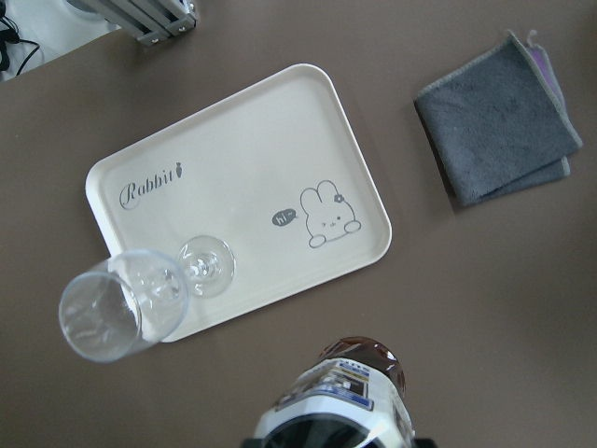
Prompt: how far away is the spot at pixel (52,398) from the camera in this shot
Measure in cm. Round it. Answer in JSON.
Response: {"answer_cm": 54}

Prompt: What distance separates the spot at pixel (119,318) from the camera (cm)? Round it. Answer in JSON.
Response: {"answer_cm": 30}

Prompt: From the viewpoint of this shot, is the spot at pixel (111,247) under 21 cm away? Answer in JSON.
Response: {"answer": false}

